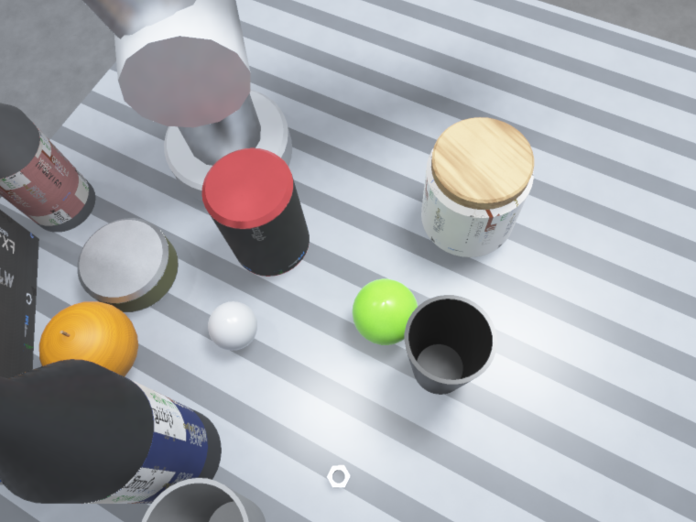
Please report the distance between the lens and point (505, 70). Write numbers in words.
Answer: Sixty-one centimetres
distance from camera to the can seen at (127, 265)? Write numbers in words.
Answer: Fifty-one centimetres
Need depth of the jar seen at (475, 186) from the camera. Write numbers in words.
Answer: Forty-four centimetres
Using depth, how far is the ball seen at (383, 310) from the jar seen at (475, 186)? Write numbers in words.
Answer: Twelve centimetres
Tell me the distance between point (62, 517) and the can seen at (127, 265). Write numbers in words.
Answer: Twenty-two centimetres
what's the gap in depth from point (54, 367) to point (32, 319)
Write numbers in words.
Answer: Twenty-three centimetres
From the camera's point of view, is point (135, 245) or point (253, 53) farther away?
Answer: Point (253, 53)
